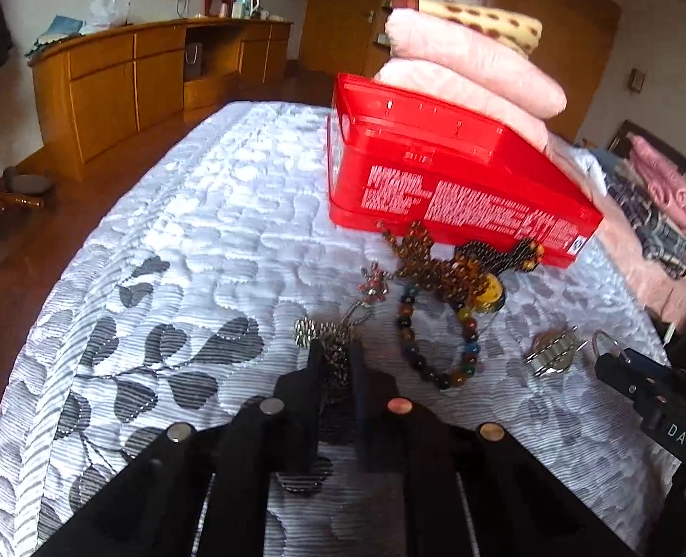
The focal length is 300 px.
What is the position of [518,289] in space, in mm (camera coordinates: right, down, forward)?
(132, 8, 199)

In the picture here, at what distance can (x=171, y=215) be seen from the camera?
17.5 cm

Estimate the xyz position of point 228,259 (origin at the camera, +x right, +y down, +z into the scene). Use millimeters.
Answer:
(-64, -11, 160)

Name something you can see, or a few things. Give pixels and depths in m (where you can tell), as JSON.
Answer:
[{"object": "dark sparkly chain necklace", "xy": [334, 342]}, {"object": "wooden sideboard", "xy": [138, 83], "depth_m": 1.000}, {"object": "pink charm", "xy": [373, 284], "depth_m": 0.167}, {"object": "open red tin box", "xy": [437, 181], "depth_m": 0.173}, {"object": "coloured bead bracelet", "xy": [437, 342]}, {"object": "metal watch band", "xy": [552, 355]}]

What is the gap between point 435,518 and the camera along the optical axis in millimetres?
43

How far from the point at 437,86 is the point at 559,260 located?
2.721ft

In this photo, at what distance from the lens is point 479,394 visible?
133 millimetres

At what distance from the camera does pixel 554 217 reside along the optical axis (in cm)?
19.2

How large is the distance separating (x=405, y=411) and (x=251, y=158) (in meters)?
0.242

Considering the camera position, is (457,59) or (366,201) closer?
(366,201)

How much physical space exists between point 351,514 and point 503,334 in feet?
0.439

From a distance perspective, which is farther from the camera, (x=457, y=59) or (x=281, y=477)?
(x=457, y=59)

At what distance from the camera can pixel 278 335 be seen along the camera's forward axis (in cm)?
13.5

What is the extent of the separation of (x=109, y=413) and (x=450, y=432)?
12.7 cm

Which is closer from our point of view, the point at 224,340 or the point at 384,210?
the point at 224,340

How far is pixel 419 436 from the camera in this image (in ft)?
0.220

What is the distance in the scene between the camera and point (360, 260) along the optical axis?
18.1cm

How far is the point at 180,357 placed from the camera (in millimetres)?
115
